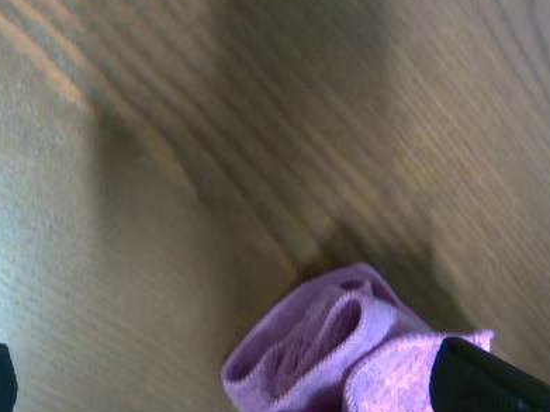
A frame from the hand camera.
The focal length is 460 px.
How far would my fingertips travel in a straight line to get to the cloth at (328, 367)? Answer: 130 mm
